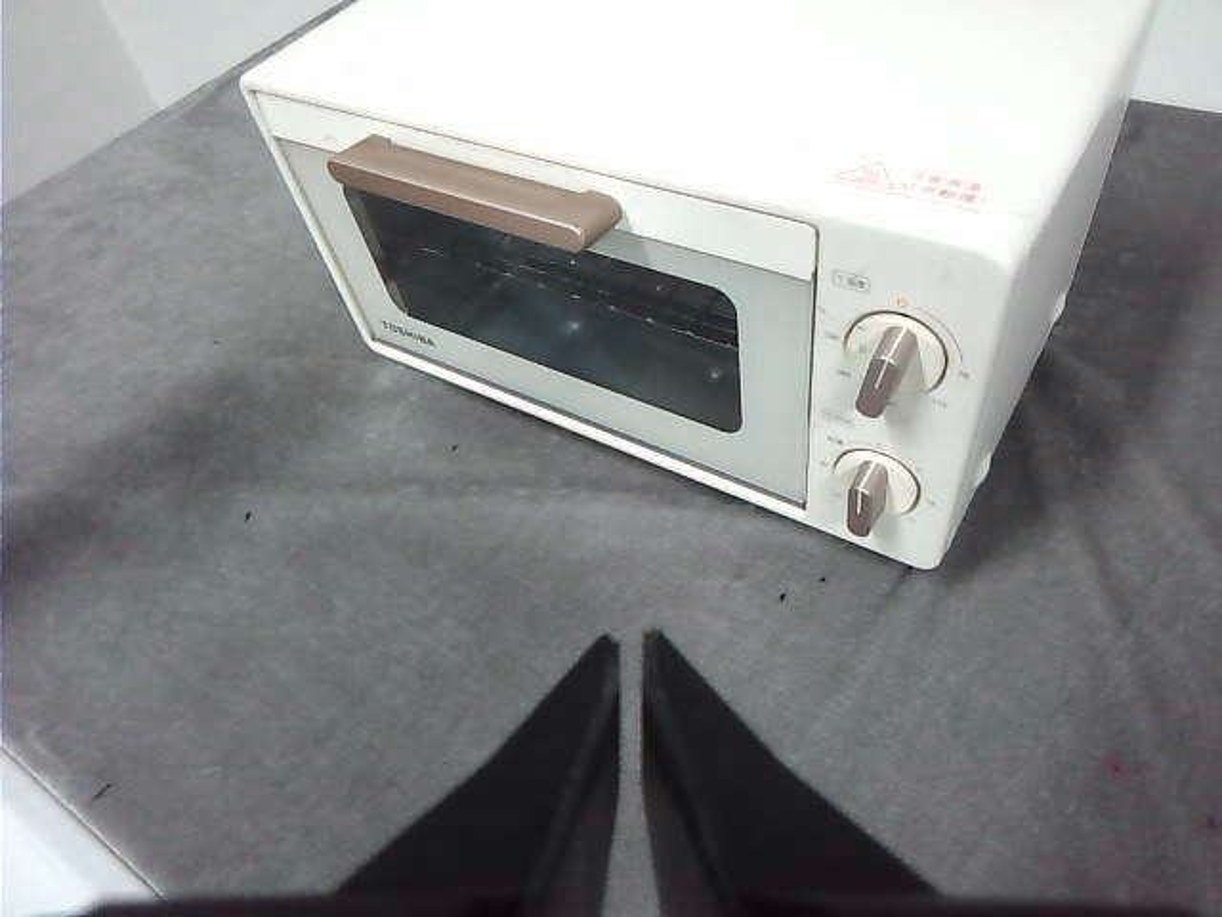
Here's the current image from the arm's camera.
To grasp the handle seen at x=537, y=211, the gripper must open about 2.3 cm.
